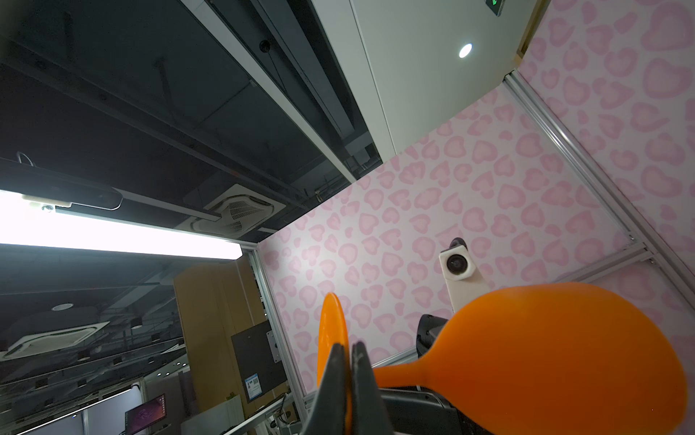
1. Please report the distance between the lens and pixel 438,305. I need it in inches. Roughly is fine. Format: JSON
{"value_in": 29}
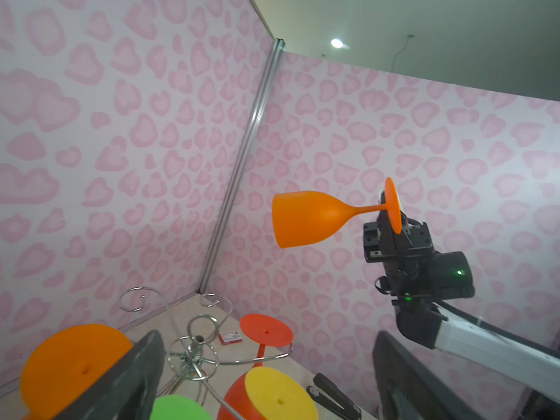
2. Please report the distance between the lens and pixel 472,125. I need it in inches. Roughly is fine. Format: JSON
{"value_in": 28}
